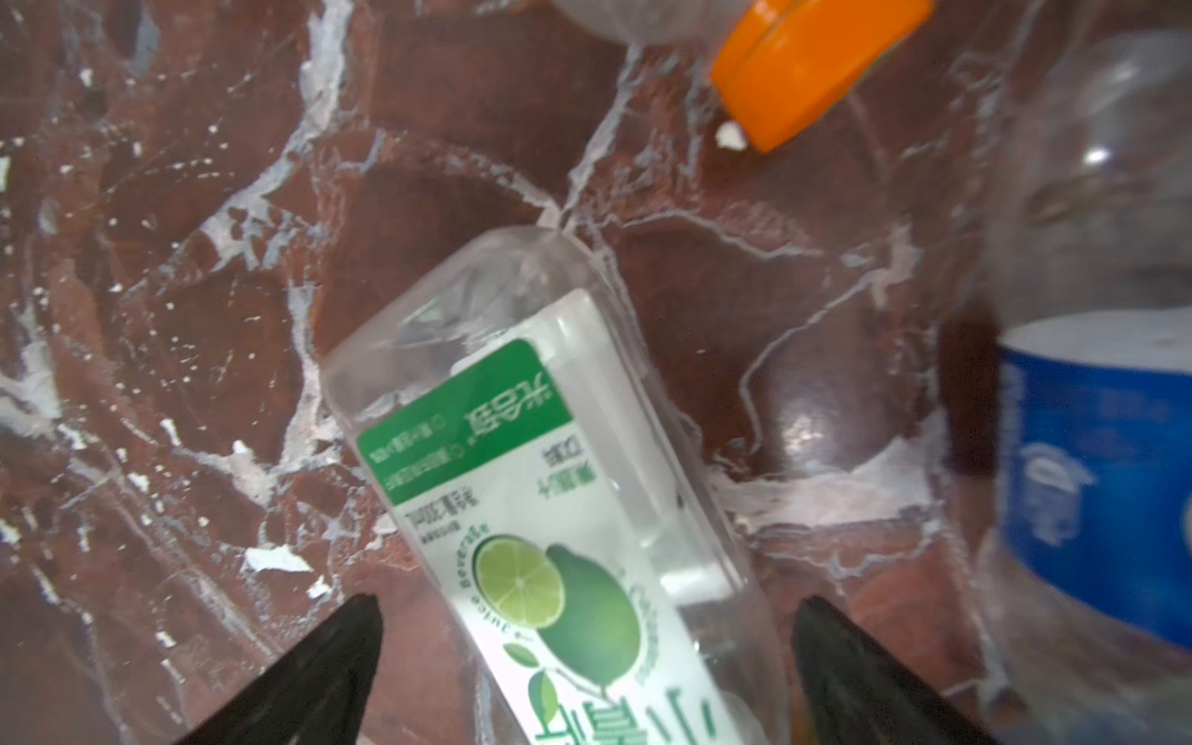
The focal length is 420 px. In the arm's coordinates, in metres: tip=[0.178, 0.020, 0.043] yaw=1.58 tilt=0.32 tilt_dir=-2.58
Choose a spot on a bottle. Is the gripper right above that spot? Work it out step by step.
Bottle: pixel (1065, 539)
Where the gripper would land: (584, 613)
Error right in the picture ≈ 0.089 m
Error up in the picture ≈ 0.026 m
Picture right, in the arm's axes = (cos(yaw), sin(yaw)) = (cos(1.58), sin(1.58)) = (-0.009, 1.000)
Picture up, in the arm's axes = (-sin(yaw), cos(yaw)) = (-1.000, -0.009)
Move = error right * picture right + error up * picture up = 0.089 * (-0.009, 1.000) + 0.026 * (-1.000, -0.009) = (-0.027, 0.089) m
Goal = tip + move = (0.178, 0.020) + (-0.027, 0.089) = (0.151, 0.109) m
Distance to move = sqrt((-0.027)^2 + 0.089^2) = 0.093 m
Lined up (within 0.02 m)? 0.093 >= 0.02, so no
